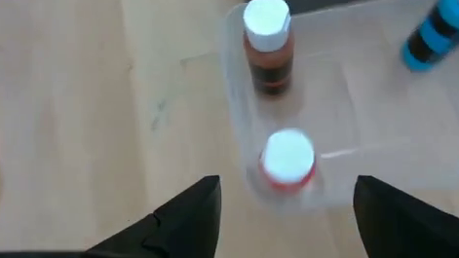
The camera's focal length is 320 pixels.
How far ahead of the fingertips, along the approach axis, is the blue bottle at x=449, y=15 (m)?
0.12 m
How far does the hand have to reach forward to get level with the brown bottle at x=267, y=30 (m)?
0.08 m
Work out how far left or right the blue bottle at x=449, y=15 is from the claw. Use m.
right: 0.11 m
The red paint bottle at x=286, y=160: how far in front of the fingers, along the direction the hand points (m)?
0.04 m
From the wrist cam's point of view, where is the brown bottle at x=267, y=30 relative to the gripper's aim, horizontally and vertically (m)?
left: 0.01 m / up: 0.05 m
